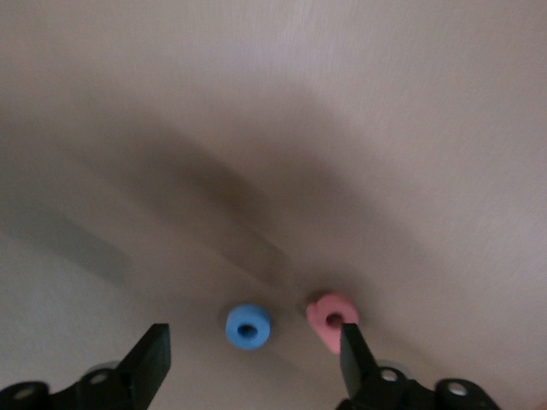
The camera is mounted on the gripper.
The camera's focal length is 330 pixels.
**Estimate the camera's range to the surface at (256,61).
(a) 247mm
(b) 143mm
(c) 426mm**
b

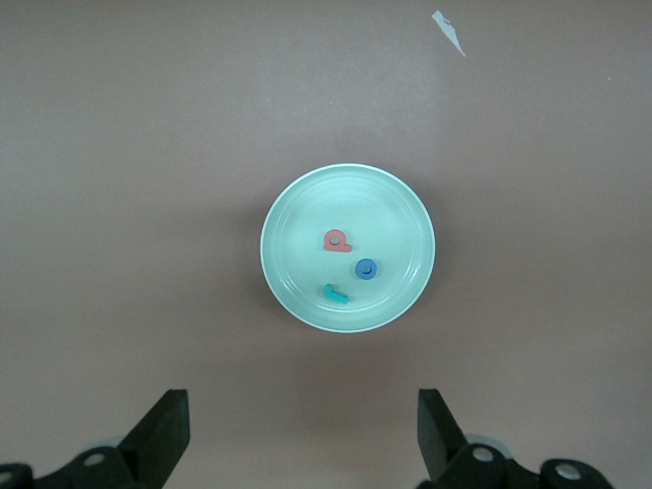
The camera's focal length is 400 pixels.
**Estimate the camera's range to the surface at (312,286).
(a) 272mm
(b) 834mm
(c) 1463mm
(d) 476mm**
d

